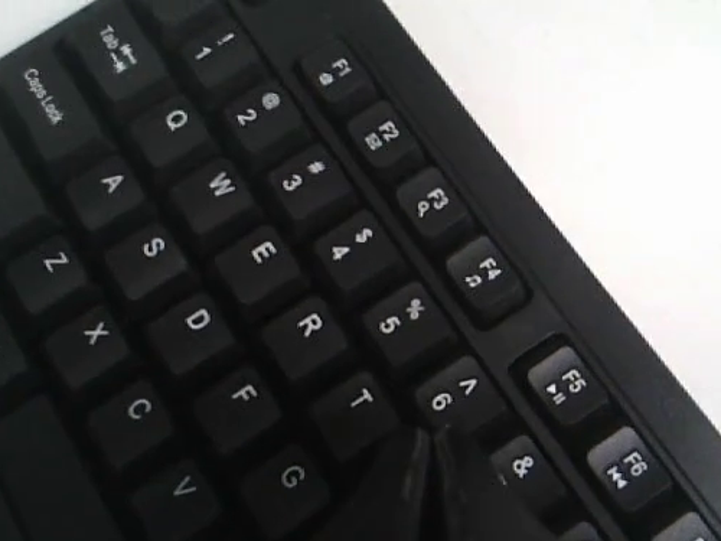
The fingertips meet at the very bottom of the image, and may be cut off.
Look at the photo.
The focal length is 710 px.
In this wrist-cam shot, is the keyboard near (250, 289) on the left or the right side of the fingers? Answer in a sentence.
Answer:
Compared with the jaws, the keyboard near (250, 289) is off to the left.
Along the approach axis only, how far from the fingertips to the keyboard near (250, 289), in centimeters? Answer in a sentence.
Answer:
In the gripper's forward direction, the gap from the tips to the keyboard near (250, 289) measures 4.1 cm.
